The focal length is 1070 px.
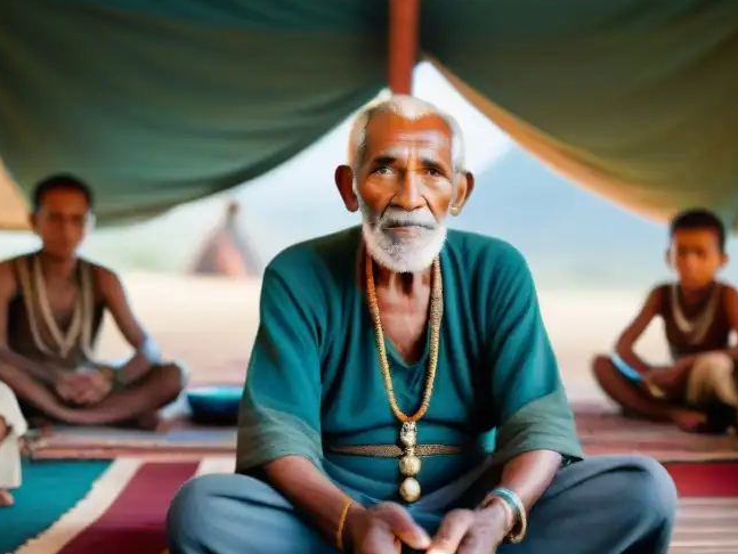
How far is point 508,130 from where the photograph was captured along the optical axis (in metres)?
5.73

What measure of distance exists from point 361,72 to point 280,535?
12.4 feet

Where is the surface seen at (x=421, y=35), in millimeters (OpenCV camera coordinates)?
(272, -1248, 5491)

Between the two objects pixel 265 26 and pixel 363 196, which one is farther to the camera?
pixel 265 26

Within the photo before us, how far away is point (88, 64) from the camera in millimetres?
5422

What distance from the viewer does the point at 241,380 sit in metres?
6.20

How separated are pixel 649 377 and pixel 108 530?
8.94ft

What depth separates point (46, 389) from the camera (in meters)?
4.47

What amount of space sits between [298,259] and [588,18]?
3.48 metres

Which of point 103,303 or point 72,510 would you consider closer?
point 72,510

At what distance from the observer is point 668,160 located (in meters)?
5.53

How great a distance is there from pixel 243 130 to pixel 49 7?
3.64 feet

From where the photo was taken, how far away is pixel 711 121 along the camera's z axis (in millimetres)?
5320

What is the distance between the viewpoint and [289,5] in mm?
5465

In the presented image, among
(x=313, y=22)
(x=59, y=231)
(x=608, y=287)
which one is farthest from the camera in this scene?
(x=608, y=287)

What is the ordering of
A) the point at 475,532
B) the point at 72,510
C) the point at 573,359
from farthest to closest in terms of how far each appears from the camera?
the point at 573,359, the point at 72,510, the point at 475,532

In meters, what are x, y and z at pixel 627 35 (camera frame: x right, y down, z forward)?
(1.30, -1.21, 5.26)

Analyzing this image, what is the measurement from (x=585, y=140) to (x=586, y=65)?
41 centimetres

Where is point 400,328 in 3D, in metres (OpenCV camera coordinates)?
(0.07, 0.11, 2.32)

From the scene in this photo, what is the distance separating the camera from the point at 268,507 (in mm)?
2072

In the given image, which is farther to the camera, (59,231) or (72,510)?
(59,231)

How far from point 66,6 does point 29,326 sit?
171cm

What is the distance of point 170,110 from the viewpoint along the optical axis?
5559mm
